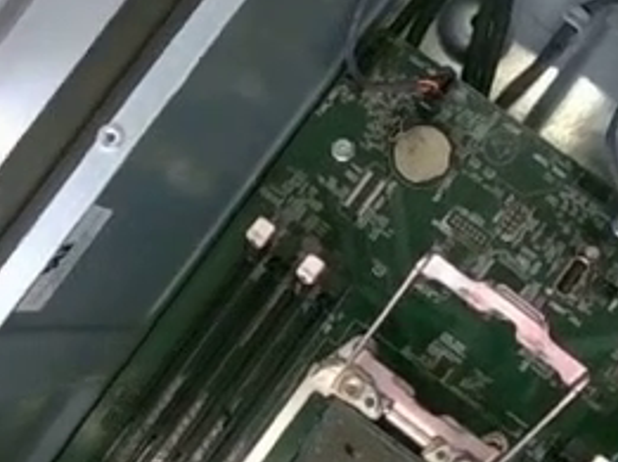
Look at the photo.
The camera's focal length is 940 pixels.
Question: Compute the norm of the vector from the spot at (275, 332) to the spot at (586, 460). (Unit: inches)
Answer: It comes to 4.4 inches.

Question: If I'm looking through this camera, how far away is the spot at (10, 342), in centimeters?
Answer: Somewhere near 22.6 centimeters.

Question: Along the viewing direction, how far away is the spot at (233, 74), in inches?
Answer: The camera is 8.9 inches from the spot at (233, 74).

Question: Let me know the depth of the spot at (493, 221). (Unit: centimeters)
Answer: Close to 32.2 centimeters.

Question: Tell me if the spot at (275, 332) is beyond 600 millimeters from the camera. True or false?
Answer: False

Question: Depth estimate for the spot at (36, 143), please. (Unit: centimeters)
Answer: About 18.3 centimeters from the camera.

